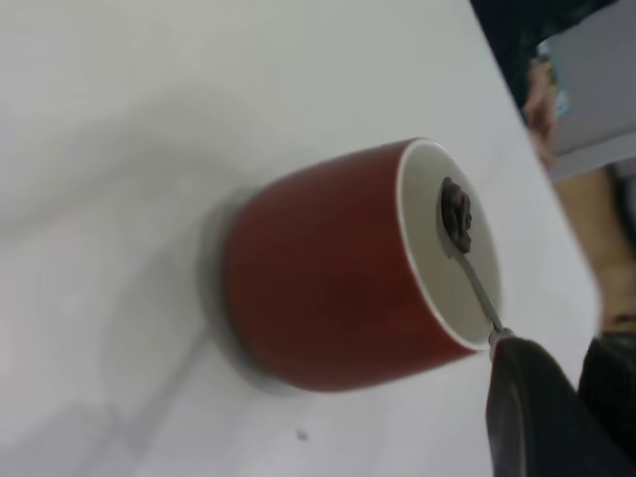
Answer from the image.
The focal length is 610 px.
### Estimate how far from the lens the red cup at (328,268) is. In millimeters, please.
208mm

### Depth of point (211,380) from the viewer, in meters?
0.235m

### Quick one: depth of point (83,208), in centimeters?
21.2cm

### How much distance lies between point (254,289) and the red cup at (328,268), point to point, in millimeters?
33mm

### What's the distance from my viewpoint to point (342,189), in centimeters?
21.5cm

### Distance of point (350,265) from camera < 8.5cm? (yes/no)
No

